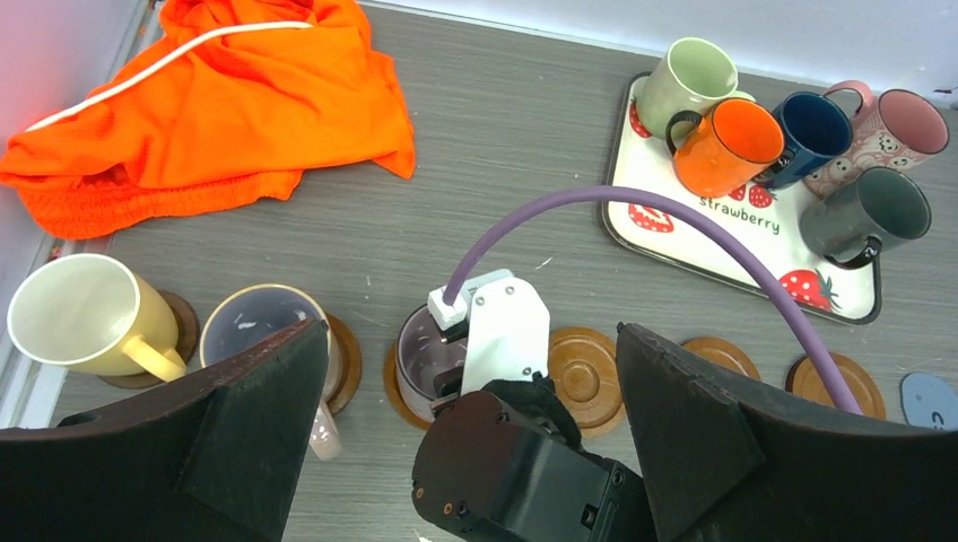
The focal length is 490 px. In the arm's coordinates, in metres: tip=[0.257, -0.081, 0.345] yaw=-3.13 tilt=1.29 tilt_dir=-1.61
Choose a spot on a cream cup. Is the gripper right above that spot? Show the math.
Cream cup: at (79, 316)
Going straight down, the gripper lands at: (405, 434)
Error right in the image ≈ -0.264 m
Error up in the image ≈ 0.077 m
Image right, in the arm's axes = (cos(yaw), sin(yaw)) = (cos(-3.13), sin(-3.13)) = (-1.000, -0.012)
Image up, in the arm's axes = (-sin(yaw), cos(yaw)) = (0.012, -1.000)
Move = error right × image right + error up × image up = -0.264 × (-1.000, -0.012) + 0.077 × (0.012, -1.000) = (0.265, -0.074) m
Target = tip + move = (0.257, -0.081) + (0.265, -0.074) = (0.522, -0.155) m
Distance to move = √(0.265² + (-0.074)²) = 0.275 m
Lined up (within 0.02 m)? 0.275 ≥ 0.02, so no
